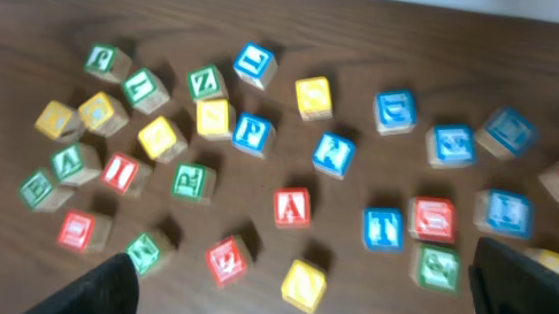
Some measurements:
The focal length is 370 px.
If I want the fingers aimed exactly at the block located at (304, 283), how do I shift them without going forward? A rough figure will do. 1 cm right and 17 cm down
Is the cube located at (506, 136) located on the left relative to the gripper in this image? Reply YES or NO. NO
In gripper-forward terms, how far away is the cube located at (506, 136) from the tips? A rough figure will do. 22 cm
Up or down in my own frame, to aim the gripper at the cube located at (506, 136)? down
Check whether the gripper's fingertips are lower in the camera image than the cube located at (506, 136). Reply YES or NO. YES
